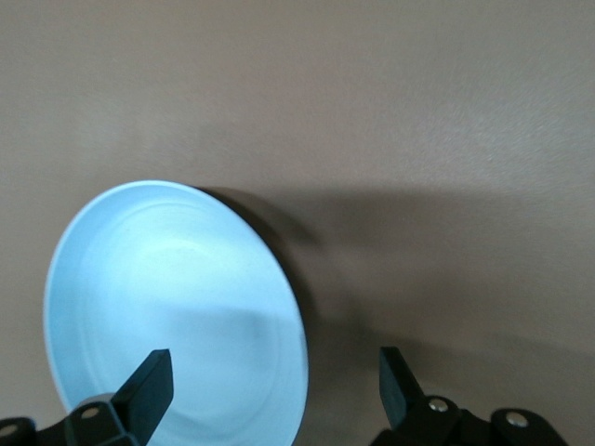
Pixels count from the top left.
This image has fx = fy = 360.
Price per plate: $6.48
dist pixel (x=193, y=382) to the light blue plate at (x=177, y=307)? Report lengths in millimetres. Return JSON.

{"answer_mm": 52}

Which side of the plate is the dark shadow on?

The dark shadow is next to the plate, on its right side.

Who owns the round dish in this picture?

Can't tell from the photo

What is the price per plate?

$6.48

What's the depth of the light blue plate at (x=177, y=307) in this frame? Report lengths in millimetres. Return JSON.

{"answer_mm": 239}

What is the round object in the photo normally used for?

Serving or holding food

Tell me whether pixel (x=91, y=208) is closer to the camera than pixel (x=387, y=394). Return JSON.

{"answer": false}

